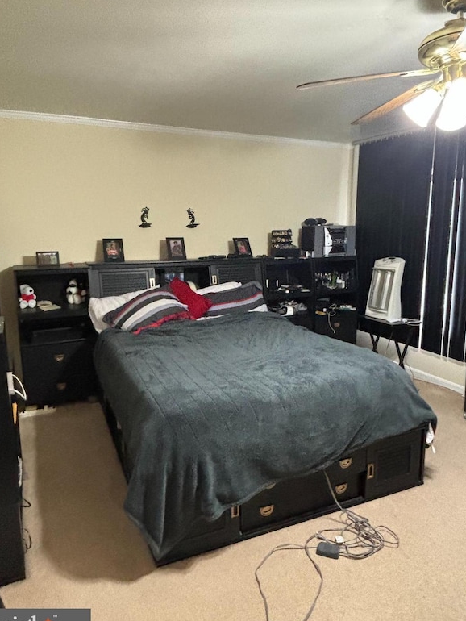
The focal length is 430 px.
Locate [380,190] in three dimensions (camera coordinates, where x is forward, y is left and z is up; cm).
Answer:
(446, -153, 124)

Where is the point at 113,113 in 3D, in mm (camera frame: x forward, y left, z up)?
(3487, 970, 1598)

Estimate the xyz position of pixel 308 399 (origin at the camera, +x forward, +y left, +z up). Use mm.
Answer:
(2096, -364, -429)

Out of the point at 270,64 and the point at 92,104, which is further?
the point at 92,104

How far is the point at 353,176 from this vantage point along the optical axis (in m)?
4.85

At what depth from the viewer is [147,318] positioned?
3.33 m

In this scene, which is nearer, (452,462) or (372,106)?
(452,462)

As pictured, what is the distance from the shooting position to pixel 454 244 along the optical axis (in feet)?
12.2

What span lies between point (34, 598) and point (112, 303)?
7.03ft

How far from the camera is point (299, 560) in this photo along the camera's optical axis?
1.95 m

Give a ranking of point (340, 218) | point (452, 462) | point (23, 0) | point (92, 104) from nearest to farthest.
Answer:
point (23, 0), point (452, 462), point (92, 104), point (340, 218)

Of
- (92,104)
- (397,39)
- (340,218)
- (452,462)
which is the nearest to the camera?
(397,39)

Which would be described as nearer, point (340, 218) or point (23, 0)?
point (23, 0)

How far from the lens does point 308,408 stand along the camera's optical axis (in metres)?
2.08

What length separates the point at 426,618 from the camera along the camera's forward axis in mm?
1651

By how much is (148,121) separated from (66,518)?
3103 mm

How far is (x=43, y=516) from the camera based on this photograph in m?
2.26

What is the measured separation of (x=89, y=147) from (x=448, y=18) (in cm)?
285

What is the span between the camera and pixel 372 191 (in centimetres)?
456

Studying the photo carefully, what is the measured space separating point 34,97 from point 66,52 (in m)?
0.93

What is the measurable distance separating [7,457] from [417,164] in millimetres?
3959

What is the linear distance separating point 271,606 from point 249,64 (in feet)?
8.75

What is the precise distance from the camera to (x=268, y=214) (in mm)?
4562
